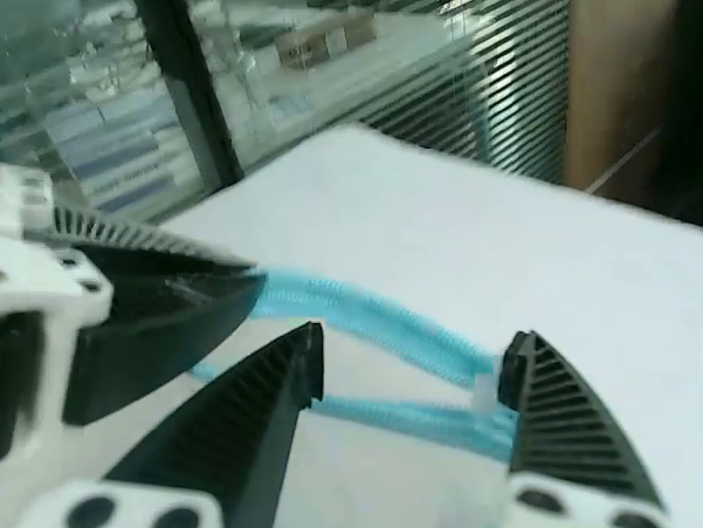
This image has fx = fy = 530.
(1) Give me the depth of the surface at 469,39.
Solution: 906 millimetres from the camera.
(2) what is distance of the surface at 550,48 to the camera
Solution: 1023 millimetres from the camera.
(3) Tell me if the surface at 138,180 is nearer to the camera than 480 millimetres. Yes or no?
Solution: No
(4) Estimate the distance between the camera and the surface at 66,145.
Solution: Maybe 606 millimetres.
